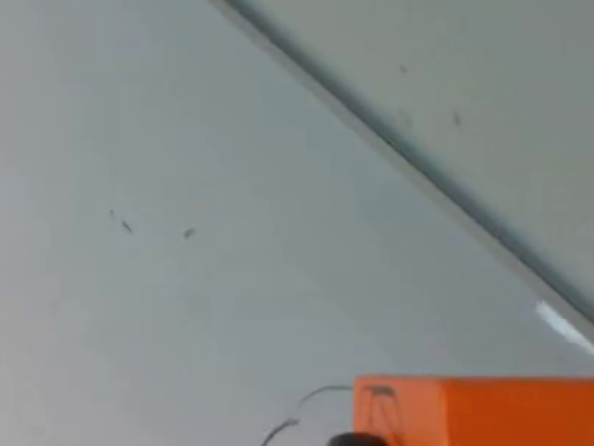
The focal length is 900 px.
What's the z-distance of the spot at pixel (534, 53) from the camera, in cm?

67.2 cm.

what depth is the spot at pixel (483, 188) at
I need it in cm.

58.8 cm.

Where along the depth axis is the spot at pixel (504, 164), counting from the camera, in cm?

60.3 cm.

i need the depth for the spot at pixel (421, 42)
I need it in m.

0.660 m.

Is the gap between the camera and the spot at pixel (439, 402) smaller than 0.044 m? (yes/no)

No.

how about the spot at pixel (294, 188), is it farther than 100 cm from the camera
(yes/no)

No.

